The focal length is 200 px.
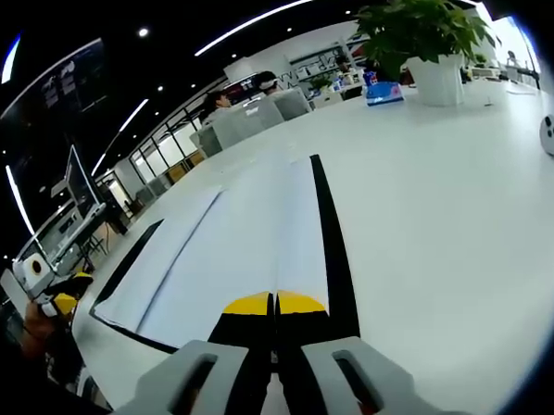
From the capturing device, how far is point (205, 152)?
141.1cm

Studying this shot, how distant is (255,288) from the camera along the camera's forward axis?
140mm

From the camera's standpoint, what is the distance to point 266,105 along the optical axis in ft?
3.830

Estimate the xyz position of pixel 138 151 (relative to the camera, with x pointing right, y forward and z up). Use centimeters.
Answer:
(-399.8, 444.8, 163.5)

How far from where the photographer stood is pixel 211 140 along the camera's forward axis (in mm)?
1286

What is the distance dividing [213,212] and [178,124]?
553.9 centimetres

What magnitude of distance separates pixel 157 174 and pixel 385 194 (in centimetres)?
592.3

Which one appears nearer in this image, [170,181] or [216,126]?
[216,126]

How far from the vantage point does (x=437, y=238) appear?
0.323 feet

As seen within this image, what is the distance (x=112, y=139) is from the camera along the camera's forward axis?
3.429 meters

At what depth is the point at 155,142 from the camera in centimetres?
453.7

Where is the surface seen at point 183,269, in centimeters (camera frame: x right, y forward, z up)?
(-11.3, 21.0, -7.5)

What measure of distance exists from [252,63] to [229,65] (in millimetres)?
626

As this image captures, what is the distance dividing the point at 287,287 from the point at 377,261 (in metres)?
0.064

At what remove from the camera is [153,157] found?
463.2cm

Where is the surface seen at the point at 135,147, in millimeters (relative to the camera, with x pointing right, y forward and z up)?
(-4094, 4395, 1750)

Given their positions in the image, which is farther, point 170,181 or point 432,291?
point 170,181

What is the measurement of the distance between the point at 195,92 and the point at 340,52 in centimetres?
401.2

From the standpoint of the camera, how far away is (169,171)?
4.889m

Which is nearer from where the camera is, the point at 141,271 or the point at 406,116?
the point at 141,271

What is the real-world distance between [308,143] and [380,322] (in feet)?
1.328

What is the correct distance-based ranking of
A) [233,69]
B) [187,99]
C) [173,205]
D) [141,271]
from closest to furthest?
[141,271]
[173,205]
[233,69]
[187,99]

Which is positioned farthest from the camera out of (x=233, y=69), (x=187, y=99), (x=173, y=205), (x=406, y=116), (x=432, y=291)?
(x=187, y=99)
